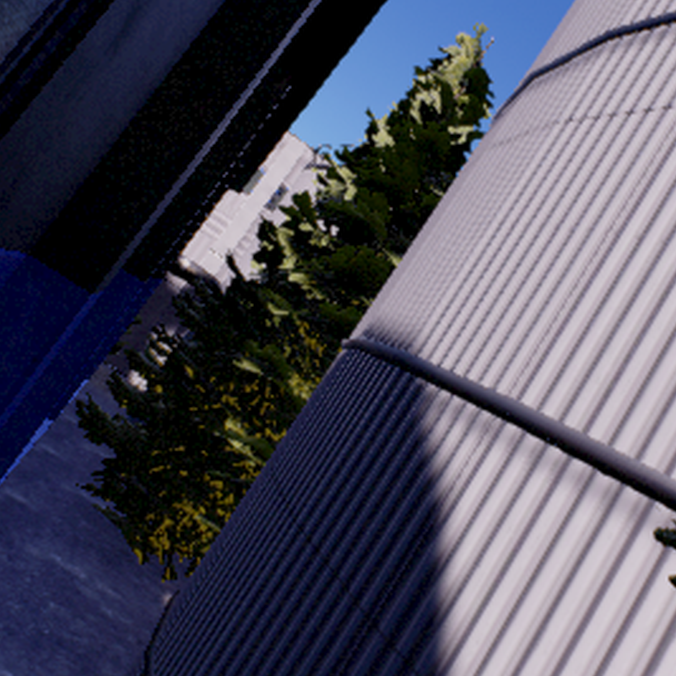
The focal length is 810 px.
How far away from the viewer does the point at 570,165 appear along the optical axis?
18.0ft

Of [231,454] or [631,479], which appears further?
[231,454]

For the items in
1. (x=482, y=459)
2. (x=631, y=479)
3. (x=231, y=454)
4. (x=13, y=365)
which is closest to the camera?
(x=631, y=479)

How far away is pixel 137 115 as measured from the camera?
6.05 m

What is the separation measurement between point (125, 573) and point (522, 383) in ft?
48.5

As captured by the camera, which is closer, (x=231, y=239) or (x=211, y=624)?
(x=211, y=624)

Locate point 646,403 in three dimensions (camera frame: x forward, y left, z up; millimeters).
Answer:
(3855, -1531, -317)

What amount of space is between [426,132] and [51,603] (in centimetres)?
1267

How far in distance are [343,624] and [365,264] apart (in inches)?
554

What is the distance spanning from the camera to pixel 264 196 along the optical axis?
142 feet

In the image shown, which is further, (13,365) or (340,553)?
(13,365)

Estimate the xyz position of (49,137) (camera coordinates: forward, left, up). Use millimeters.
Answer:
(4261, 1427, 1032)

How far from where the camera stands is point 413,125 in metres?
19.6

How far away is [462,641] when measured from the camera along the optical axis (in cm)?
402

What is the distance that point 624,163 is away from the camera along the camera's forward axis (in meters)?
4.93

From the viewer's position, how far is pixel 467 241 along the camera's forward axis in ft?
20.6

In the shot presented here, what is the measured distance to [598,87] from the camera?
5795mm

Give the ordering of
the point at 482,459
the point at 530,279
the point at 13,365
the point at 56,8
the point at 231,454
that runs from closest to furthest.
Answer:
the point at 56,8
the point at 482,459
the point at 530,279
the point at 13,365
the point at 231,454

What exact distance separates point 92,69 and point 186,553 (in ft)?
54.0

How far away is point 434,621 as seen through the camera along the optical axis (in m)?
4.22

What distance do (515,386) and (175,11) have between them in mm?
2986

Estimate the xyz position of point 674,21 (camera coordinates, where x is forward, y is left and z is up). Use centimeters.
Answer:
(538, -243, 228)

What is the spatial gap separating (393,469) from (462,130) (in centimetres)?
1627
